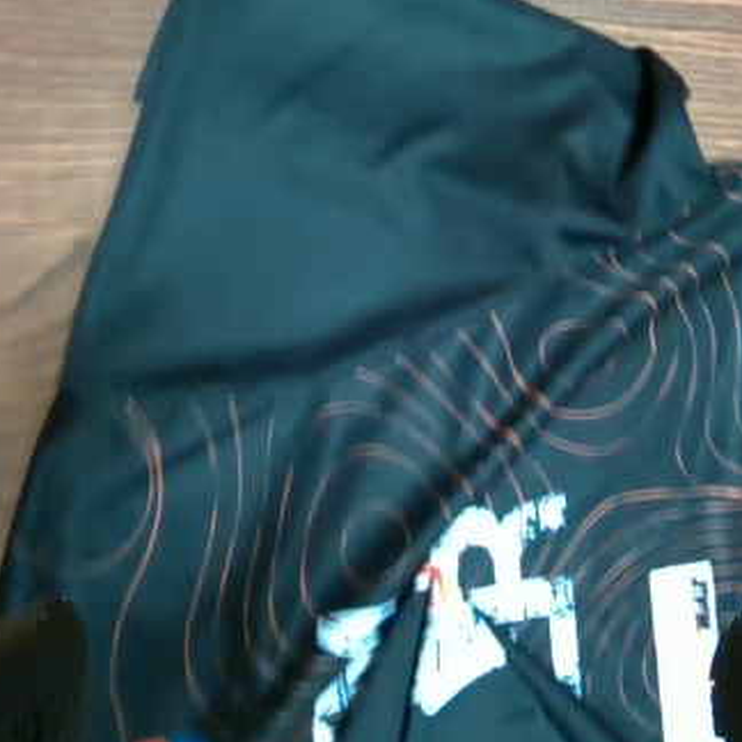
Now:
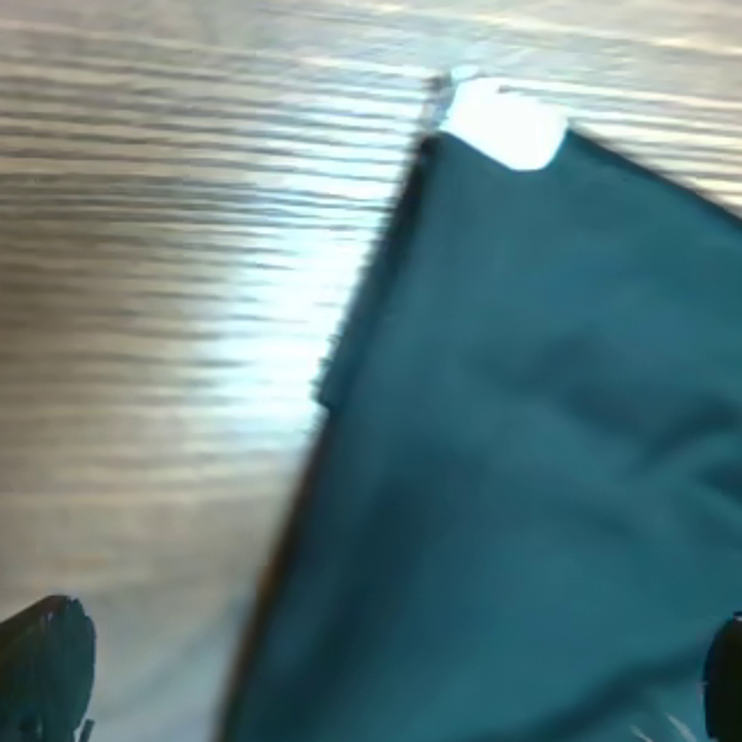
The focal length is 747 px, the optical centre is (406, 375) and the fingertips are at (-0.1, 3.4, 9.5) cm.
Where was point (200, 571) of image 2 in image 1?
[58, 217]
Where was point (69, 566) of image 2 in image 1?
out of view
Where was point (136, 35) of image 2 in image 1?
out of view
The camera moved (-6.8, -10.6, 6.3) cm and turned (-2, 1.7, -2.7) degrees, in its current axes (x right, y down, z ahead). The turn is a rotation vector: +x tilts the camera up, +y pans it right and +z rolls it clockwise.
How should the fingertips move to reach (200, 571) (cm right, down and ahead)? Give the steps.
Same point in image 1: (58, 217)
Lens distortion: small
With the camera's turn undone = (58, 217) rotated by (2, -1.7, 2.7) degrees = (36, 170)
Shift in y = 170 - 571 = -401 px
Pixels from centre = 170 - 375 = -205 px
Depth = (focal length × move down - pixels from centre × move ahead) / shift = (747 × (-10.6) - (-205) × 6.3) / (-401) = (-7918.2 - (-1291.5)) / (-401) = -6626.7 / (-401) = 16.5 cm
Right of the camera = (x - centre x) × depth / focal length = (200 - 406) × 16.5 / 747 = -4.6 cm
Down from the camera = (y - centre y) × depth / focal length = (571 - 375) × 16.5 / 747 = 4.3 cm
From the fingertips = (right, down, depth) - fingertips = (-4.6, 4.3, 16.5) - (-0.1, 3.4, 9.5) = (-4.5, 0.9, 7.0) cm
Would closing now pinch that exact spot? no
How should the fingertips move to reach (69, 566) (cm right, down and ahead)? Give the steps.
Same point in image 1: out of view, so can't triangulate
Estimated depth ≈ 15.8 cm
Right of the camera = (x - centre x) × depth / focal length = (69 - 406) × 15.8 / 747 = -7.1 cm
Down from the camera = (y - centre y) × depth / focal length = (566 - 375) × 15.8 / 747 = 4.0 cm
From the fingertips = (right, down, depth) - fingertips = (-7.1, 4.0, 15.8) - (-0.1, 3.4, 9.5) = (-7.0, 0.6, 6.3) cm
Would closing now pinch that exact spot? no
